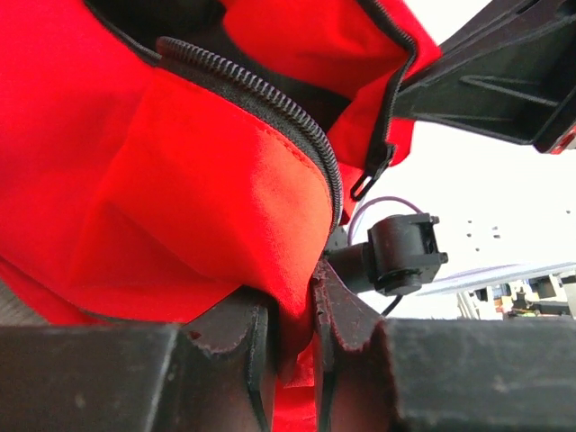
Q: What's the distance to the spot at (234, 254) from the camera position (centimeters)? Leave out the unit.
A: 10.5
Q: What's the distance to the spot at (450, 398) from the camera position (centimeters)? Leave out the unit.
A: 3.0
Q: What's the distance to the spot at (442, 61) from the camera position (centimeters)? Leave out the unit.
A: 17.3
